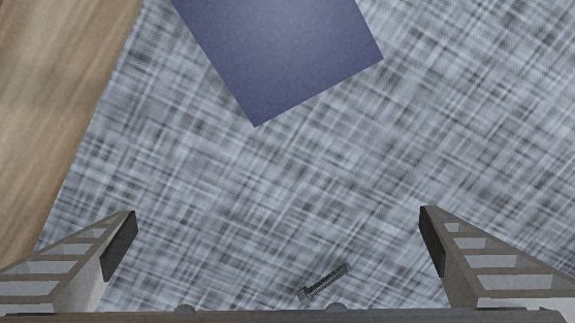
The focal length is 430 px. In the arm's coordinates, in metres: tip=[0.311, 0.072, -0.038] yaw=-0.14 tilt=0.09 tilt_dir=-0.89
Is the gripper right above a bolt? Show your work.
Bolt: pixel (321, 284)
Spot straight below the gripper: (276, 148)
Offset right in the image ≈ 0.019 m
Offset up in the image ≈ -0.076 m
Image right, in the arm's axes = (cos(yaw), sin(yaw)) = (cos(-0.14), sin(-0.14)) = (0.990, -0.140)
Image up, in the arm's axes = (-sin(yaw), cos(yaw)) = (0.140, 0.990)
Move = offset right · image right + offset up · image up = 0.019 · (0.990, -0.140) + (-0.076) · (0.140, 0.990) = (0.008, -0.078) m
New position = tip + move = (0.311, 0.072) + (0.008, -0.078) = (0.319, -0.006) m
Distance to move = √(0.008² + (-0.078)²) = 0.078 m
Lined up (within 0.02 m)? 0.078 ≥ 0.02, so no
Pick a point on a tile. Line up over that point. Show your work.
Tile: pixel (280, 24)
Spot straight below the gripper: (276, 148)
Offset right in the image ≈ 0.004 m
Offset up in the image ≈ 0.059 m
Image right, in the arm's axes = (cos(yaw), sin(yaw)) = (cos(-0.14), sin(-0.14)) = (0.990, -0.140)
Image up, in the arm's axes = (-sin(yaw), cos(yaw)) = (0.140, 0.990)
Move = offset right · image right + offset up · image up = 0.004 · (0.990, -0.140) + 0.059 · (0.140, 0.990) = (0.012, 0.058) m
New position = tip + move = (0.311, 0.072) + (0.012, 0.058) = (0.323, 0.130) m
Distance to move = √(0.012² + 0.058²) = 0.059 m
Lined up before the move (within 0.02 m)? 0.059 ≥ 0.02, so no
